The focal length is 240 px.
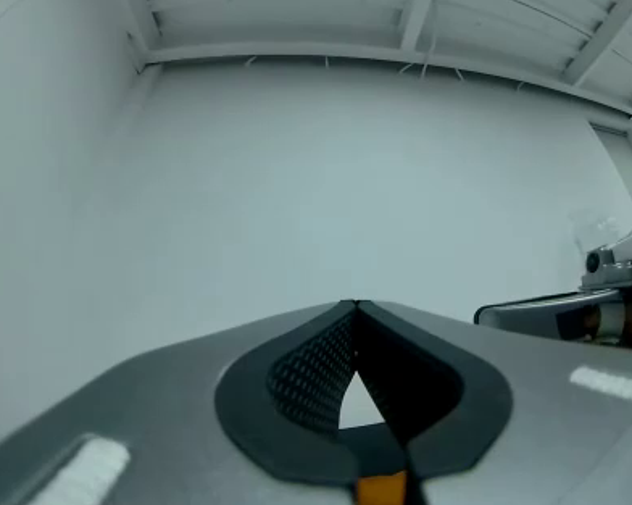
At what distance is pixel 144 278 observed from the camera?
999mm

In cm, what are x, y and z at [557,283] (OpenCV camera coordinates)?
(127.1, 25.1, 97.6)

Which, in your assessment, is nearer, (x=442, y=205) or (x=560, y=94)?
(x=442, y=205)

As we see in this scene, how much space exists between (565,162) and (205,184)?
7.729ft

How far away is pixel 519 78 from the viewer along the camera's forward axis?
118.8 centimetres

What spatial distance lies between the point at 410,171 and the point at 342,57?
1.001 m

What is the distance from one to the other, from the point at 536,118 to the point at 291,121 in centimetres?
188.7

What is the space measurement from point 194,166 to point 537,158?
212.0 centimetres

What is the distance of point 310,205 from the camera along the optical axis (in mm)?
1095

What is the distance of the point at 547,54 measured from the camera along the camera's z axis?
1018 millimetres

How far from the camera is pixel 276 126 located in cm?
120.0

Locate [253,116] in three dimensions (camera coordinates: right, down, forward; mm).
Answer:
(-370, -736, 1215)

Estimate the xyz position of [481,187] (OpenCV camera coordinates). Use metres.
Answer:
(0.899, -0.317, 1.110)

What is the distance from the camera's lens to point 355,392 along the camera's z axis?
2.931ft

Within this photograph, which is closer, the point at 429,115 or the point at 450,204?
the point at 450,204

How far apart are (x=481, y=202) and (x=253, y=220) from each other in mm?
1150

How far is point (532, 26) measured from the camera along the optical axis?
0.846 meters

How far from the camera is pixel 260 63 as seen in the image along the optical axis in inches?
52.41

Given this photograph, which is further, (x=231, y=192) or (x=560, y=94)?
(x=560, y=94)

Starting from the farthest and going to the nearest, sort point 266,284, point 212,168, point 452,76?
point 452,76, point 212,168, point 266,284

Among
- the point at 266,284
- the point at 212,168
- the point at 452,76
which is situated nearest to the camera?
the point at 266,284

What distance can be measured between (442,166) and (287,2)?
138.1 centimetres

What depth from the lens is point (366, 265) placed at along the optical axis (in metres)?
1.029
